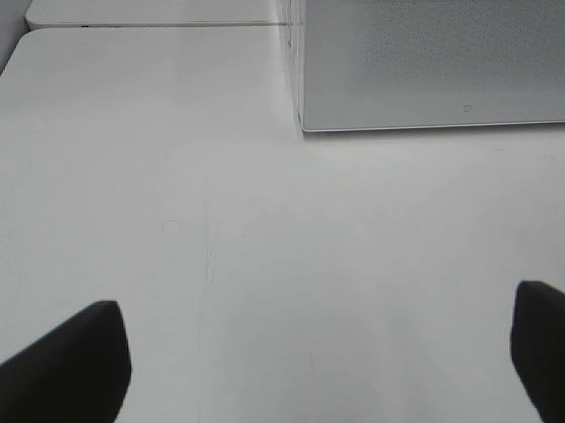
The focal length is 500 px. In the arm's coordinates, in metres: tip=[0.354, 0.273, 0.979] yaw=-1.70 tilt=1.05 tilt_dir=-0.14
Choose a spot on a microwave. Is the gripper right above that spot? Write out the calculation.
Microwave: at (385, 55)
Spot straight below the gripper: below the image
Gap right in the image ≈ 0.064 m
Gap up in the image ≈ 0.344 m
Image right, in the arm's axes = (cos(yaw), sin(yaw)) = (cos(-1.70), sin(-1.70)) = (-0.129, -0.992)
Image up, in the arm's axes = (-sin(yaw), cos(yaw)) = (0.992, -0.129)
Move = gap right * image right + gap up * image up = 0.064 * (-0.129, -0.992) + 0.344 * (0.992, -0.129) = (0.333, -0.108) m
Target = tip + move = (0.354, 0.273) + (0.333, -0.108) = (0.687, 0.165) m
Length of the move = sqrt(0.333^2 + (-0.108)^2) = 0.350 m
Lined up (within 0.02 m)? 0.350 >= 0.02, so no
